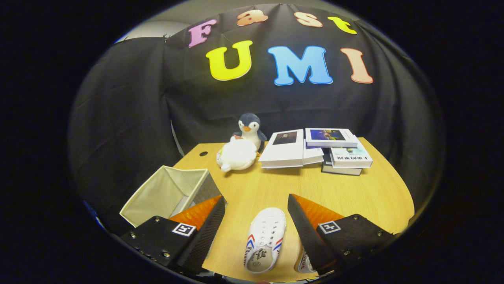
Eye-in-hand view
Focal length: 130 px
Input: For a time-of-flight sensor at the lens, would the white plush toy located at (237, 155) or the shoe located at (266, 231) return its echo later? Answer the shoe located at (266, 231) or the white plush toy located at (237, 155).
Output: The white plush toy.
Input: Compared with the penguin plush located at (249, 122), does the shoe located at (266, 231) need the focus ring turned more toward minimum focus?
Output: Yes.
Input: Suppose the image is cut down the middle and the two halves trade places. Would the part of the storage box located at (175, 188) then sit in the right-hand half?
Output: Yes.
